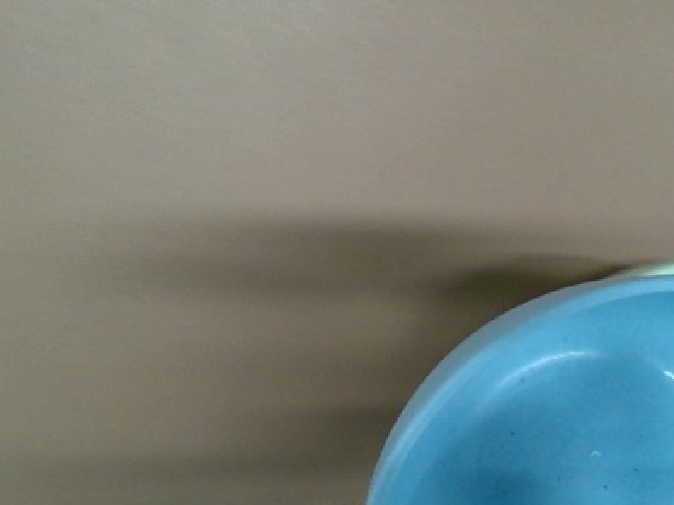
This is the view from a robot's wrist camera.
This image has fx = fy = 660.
Input: From this vantage point, how far off is the surface at (x=647, y=118) (m)?
Output: 0.272
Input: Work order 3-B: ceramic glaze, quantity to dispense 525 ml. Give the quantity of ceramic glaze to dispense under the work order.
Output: The work order calls for 525 ml of ceramic glaze.
Input: Compute the depth of the surface at (x=155, y=221) in camera coordinates. I need it in m.
Output: 0.273
Input: Find the depth of the surface at (x=9, y=337). I need it in m.
Output: 0.280
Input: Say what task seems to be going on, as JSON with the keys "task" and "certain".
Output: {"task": "unclear; possibly handling or approaching a blue bowl", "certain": false}
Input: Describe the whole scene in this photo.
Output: A glossy, rounded object fills the lower right corner, cut off by the edges of the frame. The rest of the view is a plain, brownish-grey surface with soft, blurry shadows stretching to the left. A small sliver of something pale shows at the right edge, just above the rounded object.
Input: Distance from camera: which is greater, the surface at (x=477, y=75) or the blue bowl seen at (x=657, y=483)?
Output: surface at (x=477, y=75)
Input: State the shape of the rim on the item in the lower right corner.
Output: The visible part of the rim is a smooth, rounded curve.
